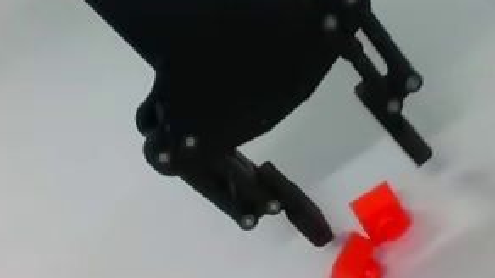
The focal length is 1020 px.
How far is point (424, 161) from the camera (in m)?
0.38
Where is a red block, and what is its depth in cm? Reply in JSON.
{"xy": [380, 212], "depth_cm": 35.7}
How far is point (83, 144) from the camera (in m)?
0.51
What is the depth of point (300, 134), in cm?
43.0
